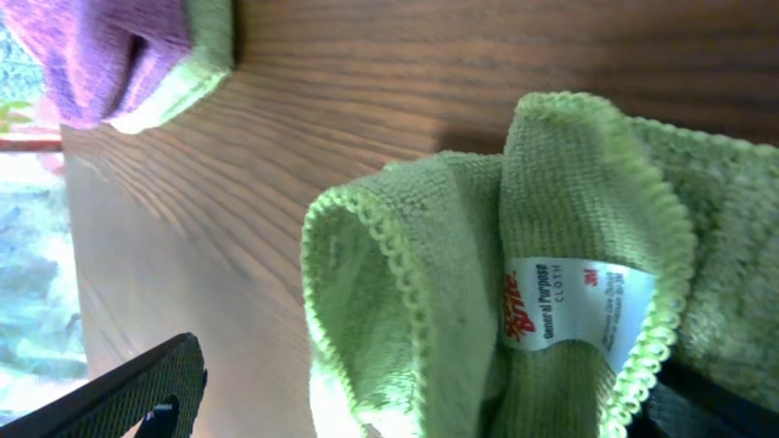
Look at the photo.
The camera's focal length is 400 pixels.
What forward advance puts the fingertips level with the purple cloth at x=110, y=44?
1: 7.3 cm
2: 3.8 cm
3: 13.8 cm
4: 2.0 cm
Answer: 3
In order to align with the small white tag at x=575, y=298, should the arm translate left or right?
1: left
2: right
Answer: 2
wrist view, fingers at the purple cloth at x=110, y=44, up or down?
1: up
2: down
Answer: 1
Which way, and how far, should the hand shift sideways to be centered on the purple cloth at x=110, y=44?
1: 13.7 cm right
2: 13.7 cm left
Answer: 2
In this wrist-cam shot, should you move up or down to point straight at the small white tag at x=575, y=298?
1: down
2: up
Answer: 2
